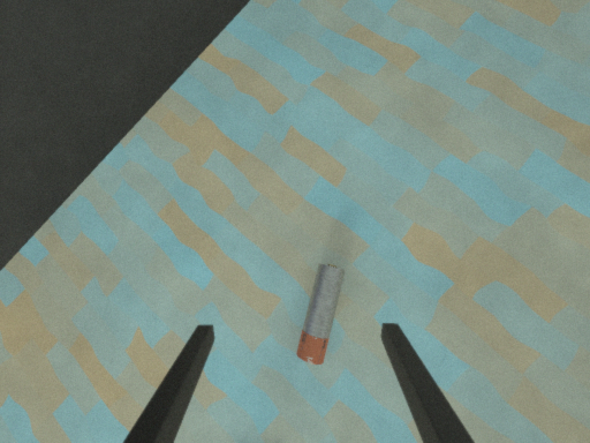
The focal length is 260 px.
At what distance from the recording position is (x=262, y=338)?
0.210m

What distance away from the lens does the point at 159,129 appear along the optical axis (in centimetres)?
26.1

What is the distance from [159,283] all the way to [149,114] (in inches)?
6.76

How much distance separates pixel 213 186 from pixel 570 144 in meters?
0.297

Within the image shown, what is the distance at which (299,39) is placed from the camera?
25.5cm

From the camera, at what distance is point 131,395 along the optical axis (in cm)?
21.8

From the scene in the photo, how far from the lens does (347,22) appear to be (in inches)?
9.87

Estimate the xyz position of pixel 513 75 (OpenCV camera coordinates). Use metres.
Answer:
(0.185, -0.124, 0.218)

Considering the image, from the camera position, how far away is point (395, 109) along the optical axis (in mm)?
228

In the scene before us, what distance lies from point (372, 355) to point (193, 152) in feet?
0.782

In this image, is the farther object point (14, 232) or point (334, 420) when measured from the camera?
point (14, 232)

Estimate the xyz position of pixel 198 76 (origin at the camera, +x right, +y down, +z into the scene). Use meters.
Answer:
(-0.099, -0.149, 0.265)

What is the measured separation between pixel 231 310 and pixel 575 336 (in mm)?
254

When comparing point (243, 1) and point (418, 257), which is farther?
point (243, 1)

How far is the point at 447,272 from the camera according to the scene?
0.652 ft

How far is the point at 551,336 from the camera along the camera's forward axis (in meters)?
0.182

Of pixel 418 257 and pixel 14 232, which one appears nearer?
pixel 418 257
